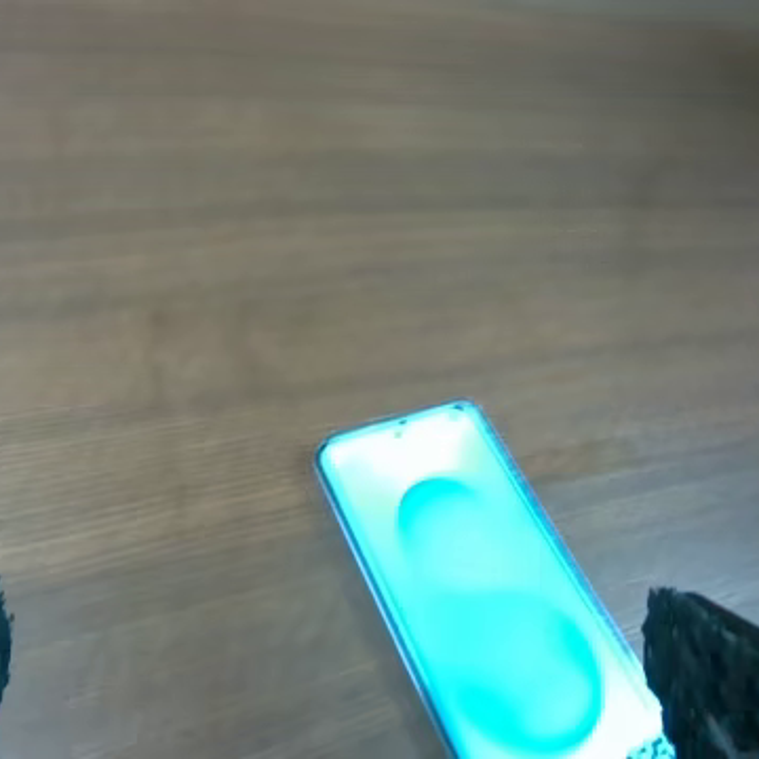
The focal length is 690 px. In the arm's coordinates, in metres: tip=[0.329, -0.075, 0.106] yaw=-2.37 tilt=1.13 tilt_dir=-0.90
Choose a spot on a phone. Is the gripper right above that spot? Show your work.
Phone: at (515, 652)
Where the gripper would land: below the image
Error right in the image ≈ 0.081 m
Error up in the image ≈ 0.033 m
Image right, in the arm's axes = (cos(yaw), sin(yaw)) = (cos(-2.37), sin(-2.37)) = (-0.717, -0.697)
Image up, in the arm's axes = (-sin(yaw), cos(yaw)) = (0.697, -0.717)
Move = error right · image right + error up · image up = 0.081 · (-0.717, -0.697) + 0.033 · (0.697, -0.717) = (-0.035, -0.080) m
New position = tip + move = (0.329, -0.075) + (-0.035, -0.080) = (0.294, -0.155) m
Distance to move = √((-0.035)² + (-0.080)²) = 0.087 m
Lined up (within 0.02 m)? 0.087 ≥ 0.02, so no
